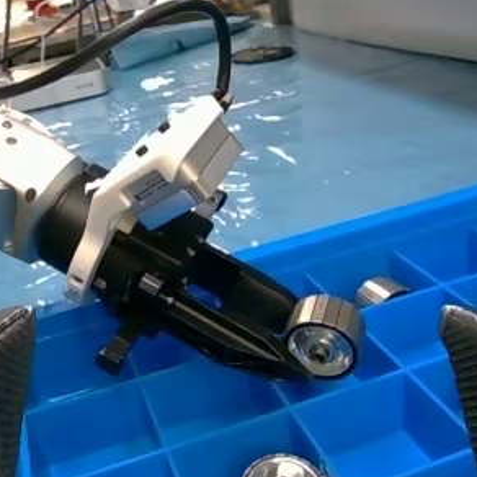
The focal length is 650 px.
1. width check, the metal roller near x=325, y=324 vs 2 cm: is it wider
yes
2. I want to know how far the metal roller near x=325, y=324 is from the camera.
27.2 cm from the camera.
